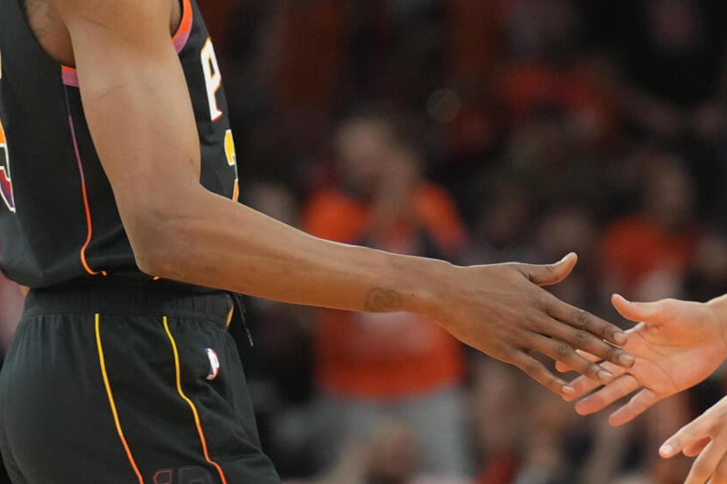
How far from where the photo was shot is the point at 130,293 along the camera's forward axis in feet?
30.4

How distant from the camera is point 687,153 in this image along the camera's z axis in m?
26.6

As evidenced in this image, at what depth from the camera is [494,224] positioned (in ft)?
81.1

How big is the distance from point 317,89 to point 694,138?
7.20 ft

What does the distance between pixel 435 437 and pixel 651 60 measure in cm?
452

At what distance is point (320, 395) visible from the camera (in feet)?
77.5

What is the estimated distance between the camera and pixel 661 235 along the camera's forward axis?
2487 centimetres

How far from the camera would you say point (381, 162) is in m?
23.2

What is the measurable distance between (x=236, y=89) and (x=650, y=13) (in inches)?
100

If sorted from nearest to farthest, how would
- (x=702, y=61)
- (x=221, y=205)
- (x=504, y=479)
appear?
(x=221, y=205) < (x=504, y=479) < (x=702, y=61)

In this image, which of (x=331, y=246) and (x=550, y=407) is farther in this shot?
(x=550, y=407)

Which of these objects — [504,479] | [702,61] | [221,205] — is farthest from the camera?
[702,61]

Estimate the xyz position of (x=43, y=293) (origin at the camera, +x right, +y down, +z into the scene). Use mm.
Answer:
(-645, 103, 9402)

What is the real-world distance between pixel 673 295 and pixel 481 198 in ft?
7.03

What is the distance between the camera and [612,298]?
9.59m

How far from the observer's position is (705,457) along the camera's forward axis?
338 inches

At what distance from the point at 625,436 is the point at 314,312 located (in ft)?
6.03

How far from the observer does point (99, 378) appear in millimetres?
9103

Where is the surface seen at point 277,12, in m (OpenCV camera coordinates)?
(-0.49, -1.32, 26.84)

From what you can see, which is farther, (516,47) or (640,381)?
(516,47)

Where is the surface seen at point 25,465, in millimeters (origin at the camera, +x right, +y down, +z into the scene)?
(-670, 443, 9277)

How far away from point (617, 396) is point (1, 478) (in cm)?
1326
